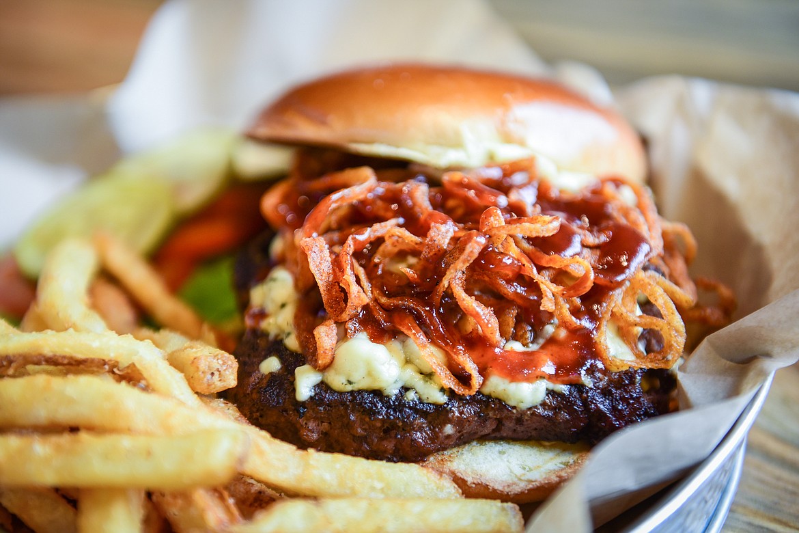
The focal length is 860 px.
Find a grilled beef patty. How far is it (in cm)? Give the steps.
Pixel: (418, 417)
Opposite edges: (229, 391), (667, 411)
Size in pixels = sqrt((667 - 229)^2 + (411 - 391)^2) = 438 px
Actual size ≈ 11.1 cm
Depth = focal length * actual size / size in pixels = 860 * 11.1 / 438 = 21.8 cm
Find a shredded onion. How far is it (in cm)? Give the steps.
Pixel: (483, 265)
Opposite edges: (268, 221), (732, 297)
Size in pixels = sqrt((732 - 268)^2 + (297 - 221)^2) = 470 px
Actual size ≈ 12.3 cm
Depth = focal length * actual size / size in pixels = 860 * 12.3 / 470 = 22.5 cm
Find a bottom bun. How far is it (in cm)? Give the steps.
Pixel: (510, 467)
Opposite edges: (423, 466), (582, 465)
Size in pixels = sqrt((582 - 423)^2 + (466 - 465)^2) = 159 px
Actual size ≈ 4.1 cm
Depth = focal length * actual size / size in pixels = 860 * 4.1 / 159 = 22.2 cm
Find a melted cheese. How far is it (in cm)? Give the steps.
Pixel: (390, 355)
Opposite edges: (263, 326), (627, 359)
Size in pixels = sqrt((627 - 263)^2 + (359 - 326)^2) = 365 px
Actual size ≈ 9.2 cm
Depth = focal length * actual size / size in pixels = 860 * 9.2 / 365 = 21.7 cm
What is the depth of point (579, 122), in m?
0.29
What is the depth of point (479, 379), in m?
0.21
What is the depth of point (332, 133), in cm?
27.6
